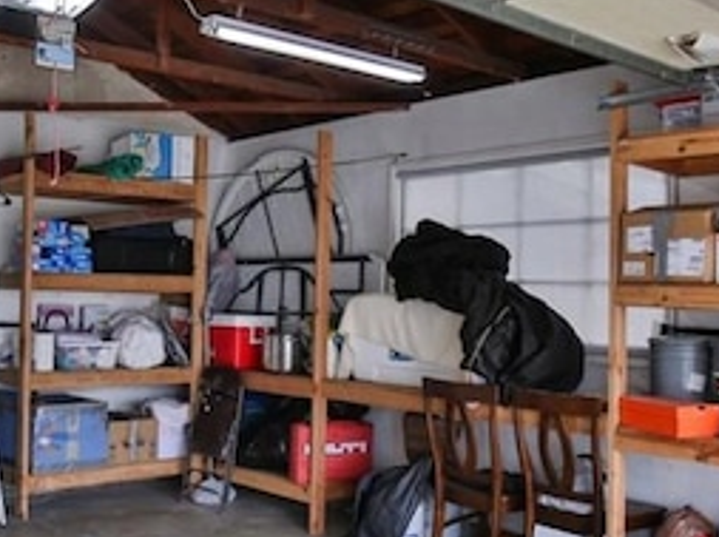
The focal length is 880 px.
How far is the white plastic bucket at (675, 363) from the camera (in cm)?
391.8
